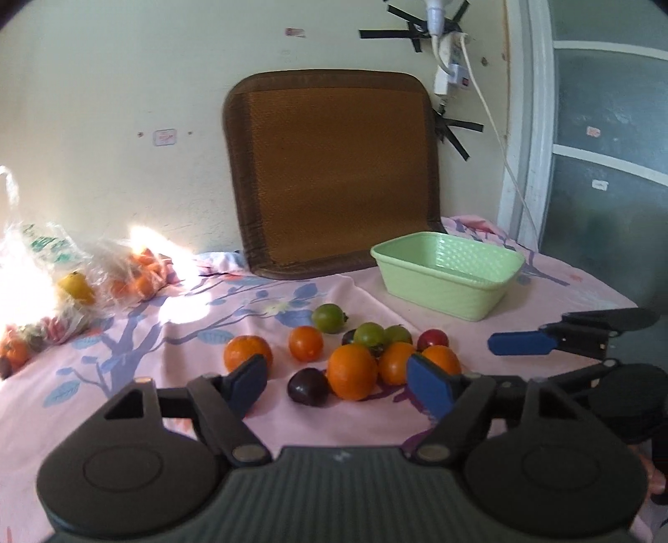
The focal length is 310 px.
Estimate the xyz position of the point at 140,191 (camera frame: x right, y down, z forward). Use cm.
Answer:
(-29.9, -14.3, 37.8)

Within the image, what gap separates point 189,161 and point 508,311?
1.592ft

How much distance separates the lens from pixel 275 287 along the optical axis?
0.401 m

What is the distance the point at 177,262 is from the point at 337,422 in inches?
14.32

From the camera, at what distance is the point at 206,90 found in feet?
1.176

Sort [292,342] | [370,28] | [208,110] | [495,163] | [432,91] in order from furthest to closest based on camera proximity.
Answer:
1. [495,163]
2. [432,91]
3. [370,28]
4. [208,110]
5. [292,342]

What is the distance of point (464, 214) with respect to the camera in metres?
0.648

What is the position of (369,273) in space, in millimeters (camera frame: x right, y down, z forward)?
(40, -19, 442)

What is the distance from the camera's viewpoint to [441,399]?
0.332ft

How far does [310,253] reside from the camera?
506 millimetres

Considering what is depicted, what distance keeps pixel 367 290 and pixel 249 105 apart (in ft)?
1.047

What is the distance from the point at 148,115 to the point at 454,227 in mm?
601

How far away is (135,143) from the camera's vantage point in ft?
1.128

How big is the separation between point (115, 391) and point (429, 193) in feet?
1.938

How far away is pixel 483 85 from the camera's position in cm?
55.8

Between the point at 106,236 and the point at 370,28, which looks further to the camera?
the point at 370,28

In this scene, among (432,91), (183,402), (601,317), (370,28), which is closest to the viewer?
(183,402)

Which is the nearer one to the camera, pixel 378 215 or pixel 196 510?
pixel 196 510

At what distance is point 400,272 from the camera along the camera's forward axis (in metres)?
0.351

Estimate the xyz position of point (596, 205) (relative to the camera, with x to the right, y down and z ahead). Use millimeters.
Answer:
(561, -180, 494)

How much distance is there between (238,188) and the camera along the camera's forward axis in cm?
44.0

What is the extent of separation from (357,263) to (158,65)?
442 millimetres

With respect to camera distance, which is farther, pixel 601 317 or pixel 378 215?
pixel 378 215
